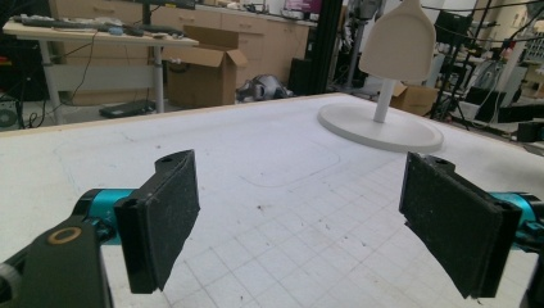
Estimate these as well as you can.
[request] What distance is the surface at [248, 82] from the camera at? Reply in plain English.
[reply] It's 2.83 meters away.
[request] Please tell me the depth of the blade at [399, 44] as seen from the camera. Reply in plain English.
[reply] Roughly 0.42 meters from the viewpoint.
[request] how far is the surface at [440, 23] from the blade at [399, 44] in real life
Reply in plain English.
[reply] About 3.26 meters apart.
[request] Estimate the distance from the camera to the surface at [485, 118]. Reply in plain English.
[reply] It's roughly 3.29 meters from the lens.
